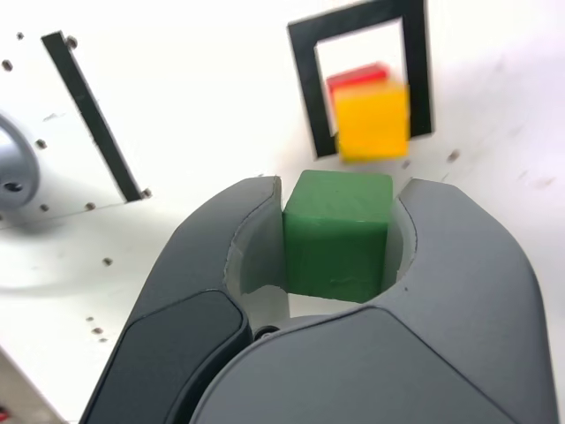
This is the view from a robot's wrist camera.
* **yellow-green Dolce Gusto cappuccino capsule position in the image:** not visible
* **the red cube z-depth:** 9 inches
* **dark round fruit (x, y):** no dark round fruit in this image
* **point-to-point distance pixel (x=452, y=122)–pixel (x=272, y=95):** 6 inches
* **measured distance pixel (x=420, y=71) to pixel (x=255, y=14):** 5 inches
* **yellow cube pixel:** (x=371, y=120)
